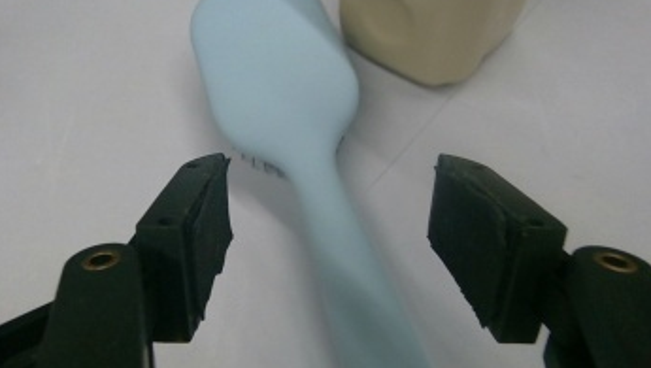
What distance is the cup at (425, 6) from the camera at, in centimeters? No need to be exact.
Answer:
It's roughly 18 centimeters from the lens.
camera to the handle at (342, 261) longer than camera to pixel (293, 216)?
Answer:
no
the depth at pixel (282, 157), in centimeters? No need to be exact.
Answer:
Looks like 18 centimeters.
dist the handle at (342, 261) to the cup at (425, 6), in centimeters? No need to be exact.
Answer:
I get 11 centimeters.
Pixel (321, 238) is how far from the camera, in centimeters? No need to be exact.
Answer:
The camera is 16 centimeters from pixel (321, 238).
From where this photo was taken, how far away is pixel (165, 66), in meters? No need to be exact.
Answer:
Estimated at 0.25 meters.
